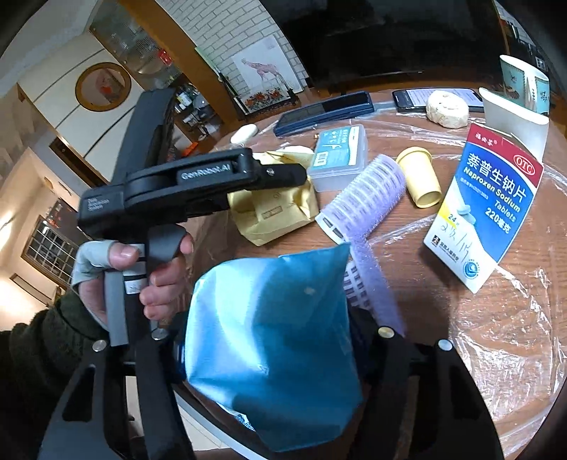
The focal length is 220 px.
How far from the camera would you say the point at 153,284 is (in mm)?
141

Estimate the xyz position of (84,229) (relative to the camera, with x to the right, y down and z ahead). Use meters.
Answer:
(-0.126, -0.006, 0.106)

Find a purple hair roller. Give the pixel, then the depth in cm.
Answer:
(365, 198), 14.2 cm

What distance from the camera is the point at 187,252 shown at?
6.07 inches

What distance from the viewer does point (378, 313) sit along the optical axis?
0.402 ft

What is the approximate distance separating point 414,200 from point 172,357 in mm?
183

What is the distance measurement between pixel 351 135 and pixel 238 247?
16.7 centimetres

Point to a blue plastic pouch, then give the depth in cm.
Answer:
[276,340], 6.7 cm

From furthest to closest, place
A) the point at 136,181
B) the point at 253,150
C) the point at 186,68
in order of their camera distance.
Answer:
the point at 186,68, the point at 253,150, the point at 136,181

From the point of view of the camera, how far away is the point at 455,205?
0.269 feet

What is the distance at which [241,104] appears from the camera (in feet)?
4.452

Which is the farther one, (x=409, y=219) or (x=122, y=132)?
(x=122, y=132)

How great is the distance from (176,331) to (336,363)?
6.7cm

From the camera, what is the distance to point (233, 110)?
5.137ft

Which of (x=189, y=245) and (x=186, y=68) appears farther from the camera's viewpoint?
(x=186, y=68)

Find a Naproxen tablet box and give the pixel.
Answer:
(489, 209)

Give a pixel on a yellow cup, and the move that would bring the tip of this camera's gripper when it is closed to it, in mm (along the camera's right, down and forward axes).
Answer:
[420,180], offset (109, -79, 2)

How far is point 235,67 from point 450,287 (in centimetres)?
189.2

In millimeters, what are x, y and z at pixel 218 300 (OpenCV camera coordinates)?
(-20, 23, 77)

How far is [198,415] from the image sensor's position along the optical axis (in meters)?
0.119

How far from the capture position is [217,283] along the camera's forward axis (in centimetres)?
8.0
